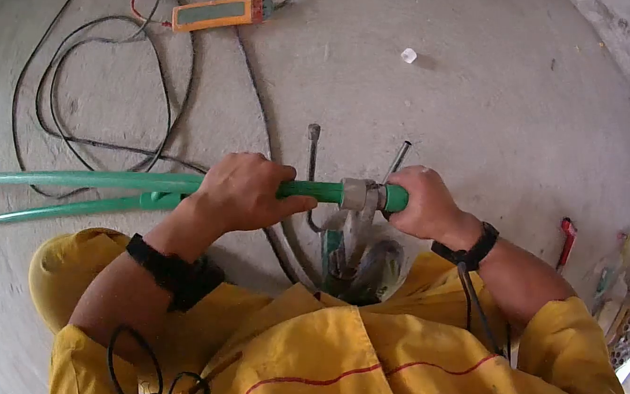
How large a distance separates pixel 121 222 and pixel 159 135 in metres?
0.210

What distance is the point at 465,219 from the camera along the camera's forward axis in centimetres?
33.2

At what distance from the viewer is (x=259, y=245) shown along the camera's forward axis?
0.595 meters

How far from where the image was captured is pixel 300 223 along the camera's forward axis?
1.926ft

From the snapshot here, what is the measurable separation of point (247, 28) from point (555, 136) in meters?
0.867

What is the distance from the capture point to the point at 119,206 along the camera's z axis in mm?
519

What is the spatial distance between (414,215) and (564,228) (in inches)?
30.79

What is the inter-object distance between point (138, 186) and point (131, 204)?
48mm

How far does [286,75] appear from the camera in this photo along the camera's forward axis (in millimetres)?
523

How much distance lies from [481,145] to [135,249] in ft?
2.332

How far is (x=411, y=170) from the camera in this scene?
35.9cm

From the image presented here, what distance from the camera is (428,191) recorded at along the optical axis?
338 mm

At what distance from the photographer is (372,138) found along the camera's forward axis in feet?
1.868

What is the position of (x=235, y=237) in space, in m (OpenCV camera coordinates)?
(-0.166, 0.084, 0.586)

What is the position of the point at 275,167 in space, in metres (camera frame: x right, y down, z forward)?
(-0.045, -0.033, 0.328)

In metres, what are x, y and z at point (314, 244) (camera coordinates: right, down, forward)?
(-0.002, 0.097, 0.596)

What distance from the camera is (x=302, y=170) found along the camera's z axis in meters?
0.566
